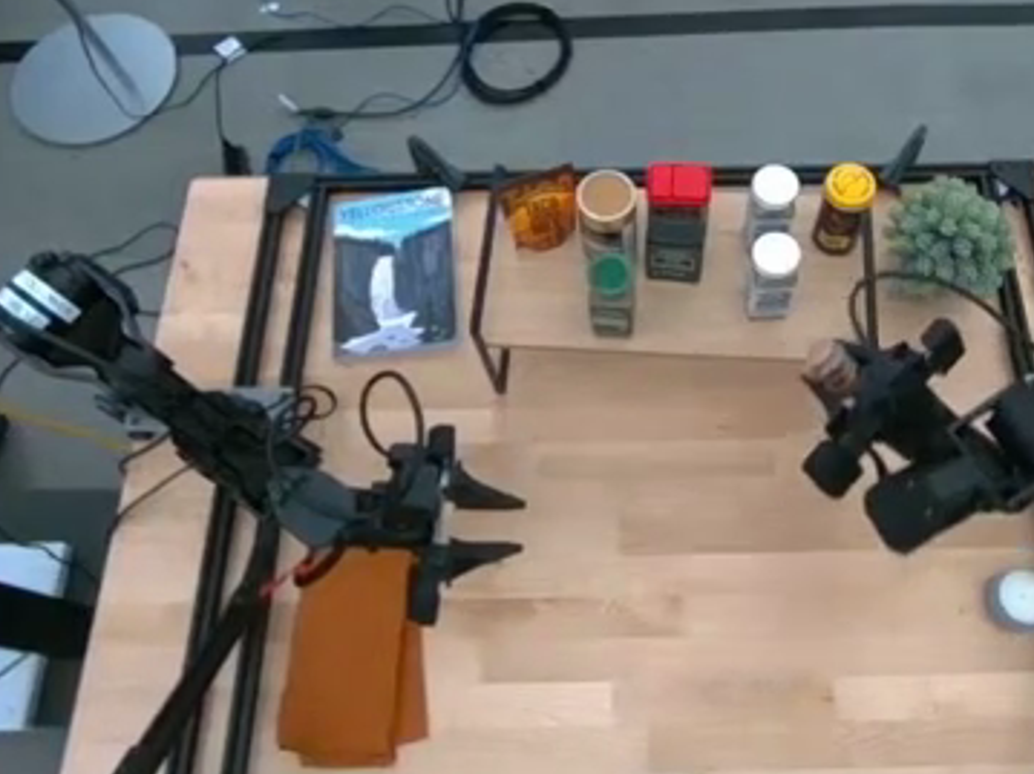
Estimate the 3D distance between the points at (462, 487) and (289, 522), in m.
0.172
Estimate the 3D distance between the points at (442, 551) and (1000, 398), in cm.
50.5
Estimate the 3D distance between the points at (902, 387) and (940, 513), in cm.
11.2
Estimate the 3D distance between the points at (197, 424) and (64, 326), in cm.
12.6
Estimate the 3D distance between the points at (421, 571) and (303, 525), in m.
0.114
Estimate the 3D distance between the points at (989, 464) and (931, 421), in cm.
7.5
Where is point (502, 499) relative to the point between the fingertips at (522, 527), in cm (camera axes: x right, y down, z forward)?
-2.0, -2.7, 0.5
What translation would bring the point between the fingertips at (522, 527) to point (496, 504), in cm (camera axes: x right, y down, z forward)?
-2.7, -2.0, 1.4
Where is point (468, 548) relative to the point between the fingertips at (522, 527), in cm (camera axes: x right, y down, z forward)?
-4.6, 1.0, -3.7
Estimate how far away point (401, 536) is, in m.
0.840
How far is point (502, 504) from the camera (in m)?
0.906
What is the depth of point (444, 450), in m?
0.897
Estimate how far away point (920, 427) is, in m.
0.767
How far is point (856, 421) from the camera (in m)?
0.744
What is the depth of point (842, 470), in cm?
79.4
